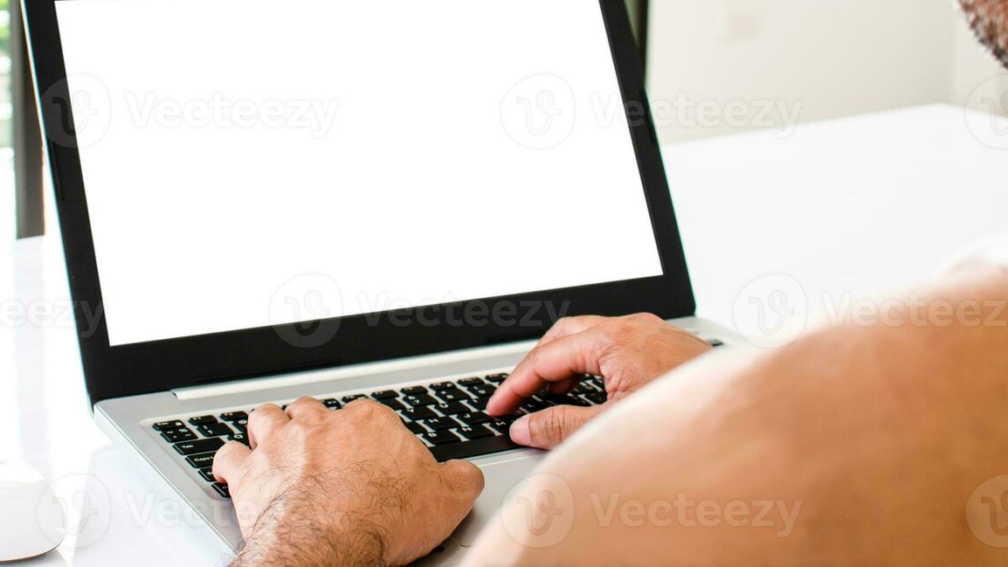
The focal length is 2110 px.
The 3D distance between the black laptop lid @ 344,156 and the laptop hinge @ 346,372 comes to 0.126 m.
The distance from the camera to the laptop keyboard @ 414,404 is 1.124 m.
Between the laptop keyboard @ 414,404 and the laptop screen bezel @ 348,331, the distance is 0.077 m.
The range from the camera to the black laptop lid @ 344,156 is 1.213 m.
The 3D distance between the point at 344,202 and the point at 321,229 comes to 0.024 m.
